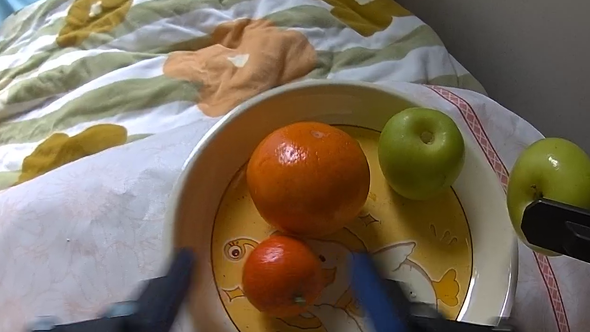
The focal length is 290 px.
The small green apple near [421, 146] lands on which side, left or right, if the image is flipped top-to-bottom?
right
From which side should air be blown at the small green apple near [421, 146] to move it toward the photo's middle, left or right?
right
